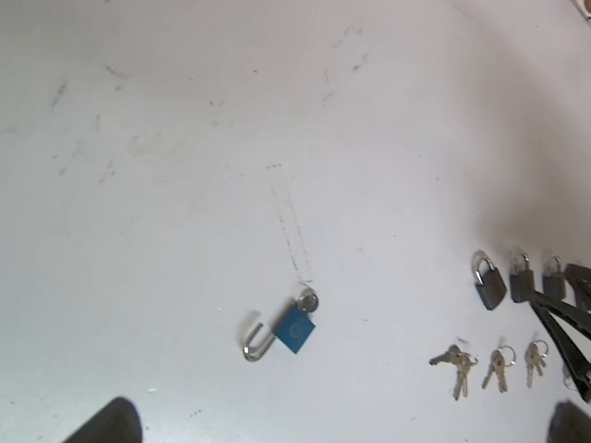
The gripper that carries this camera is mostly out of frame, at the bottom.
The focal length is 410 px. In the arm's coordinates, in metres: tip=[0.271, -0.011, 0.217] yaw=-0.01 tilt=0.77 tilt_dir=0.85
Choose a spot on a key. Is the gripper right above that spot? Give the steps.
Key: pixel (307, 300)
Going straight down, the gripper lands at: (171, 304)
Gap right in the picture: about 0.099 m
Gap up in the picture: about -0.005 m
Picture right, in the arm's axes = (cos(yaw), sin(yaw)) = (cos(-0.01), sin(-0.01)) = (1.000, -0.010)
Picture up, in the arm's axes = (-sin(yaw), cos(yaw)) = (0.010, 1.000)
Move = gap right * picture right + gap up * picture up = 0.099 * (1.000, -0.010) + (-0.005) * (0.010, 1.000) = (0.099, -0.006) m
New position = tip + move = (0.271, -0.011) + (0.099, -0.006) = (0.370, -0.017) m
Length of the move = sqrt(0.099^2 + (-0.006)^2) = 0.099 m
Lined up (within 0.02 m)? 0.099 >= 0.02, so no
